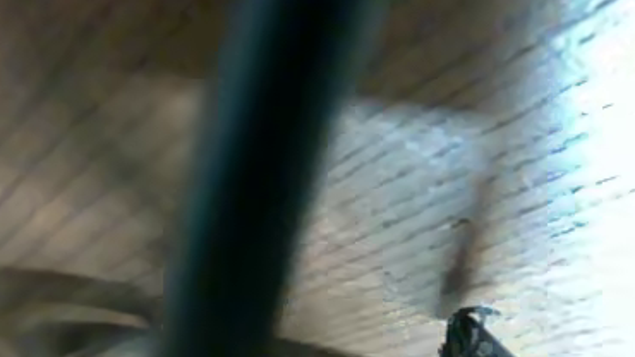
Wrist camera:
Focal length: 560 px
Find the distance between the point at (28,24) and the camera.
2.6 inches
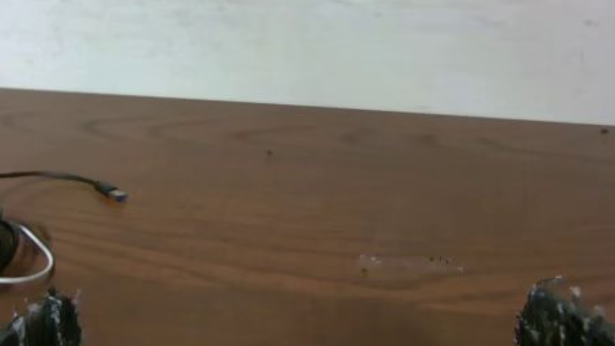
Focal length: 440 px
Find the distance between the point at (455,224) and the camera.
15.8 inches
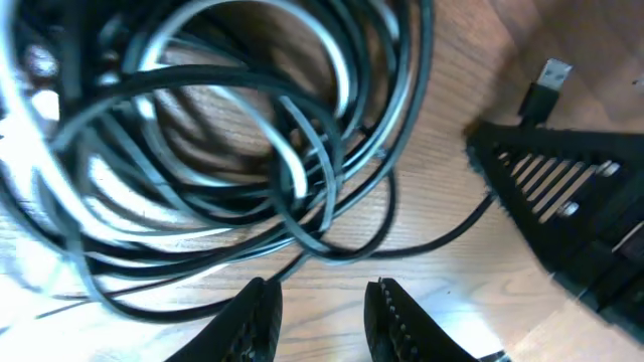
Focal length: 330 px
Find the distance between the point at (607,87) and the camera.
8.6 inches
